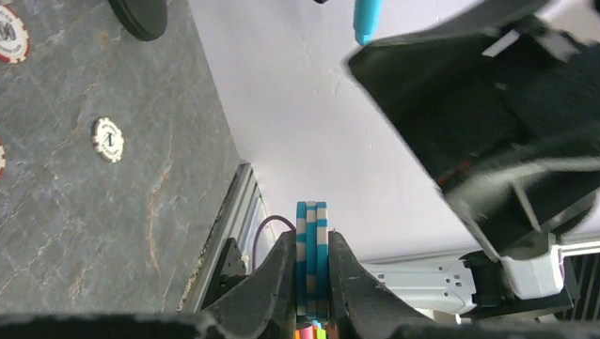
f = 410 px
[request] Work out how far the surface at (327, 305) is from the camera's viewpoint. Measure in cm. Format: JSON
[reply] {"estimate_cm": 11}
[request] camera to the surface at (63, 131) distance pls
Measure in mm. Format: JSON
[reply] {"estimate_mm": 317}
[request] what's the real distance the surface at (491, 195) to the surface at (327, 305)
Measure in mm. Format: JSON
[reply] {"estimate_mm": 82}
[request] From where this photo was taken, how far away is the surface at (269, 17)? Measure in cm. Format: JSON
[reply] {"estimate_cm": 65}
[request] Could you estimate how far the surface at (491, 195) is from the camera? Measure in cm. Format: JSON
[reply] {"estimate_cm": 15}
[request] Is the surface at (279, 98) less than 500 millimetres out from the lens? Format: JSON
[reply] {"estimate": false}
